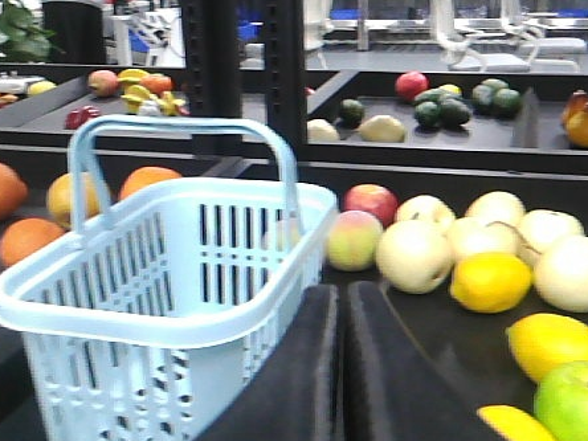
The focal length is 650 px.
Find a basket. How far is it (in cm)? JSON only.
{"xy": [164, 278], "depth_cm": 67.3}
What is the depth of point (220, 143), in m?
1.09
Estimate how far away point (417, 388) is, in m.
0.08
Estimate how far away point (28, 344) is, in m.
0.45
